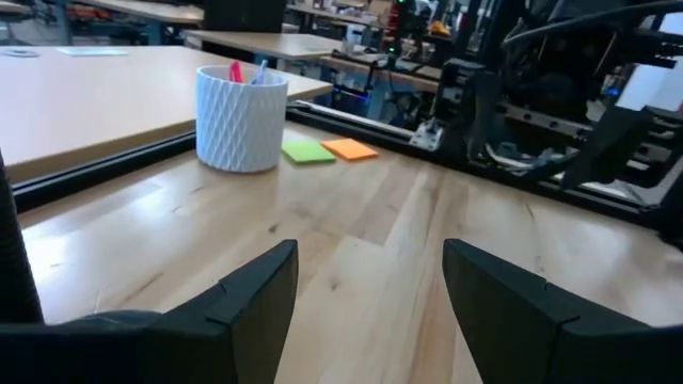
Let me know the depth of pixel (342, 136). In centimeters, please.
70.5 cm
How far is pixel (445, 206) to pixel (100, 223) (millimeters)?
418 mm
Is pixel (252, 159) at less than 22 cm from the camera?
No
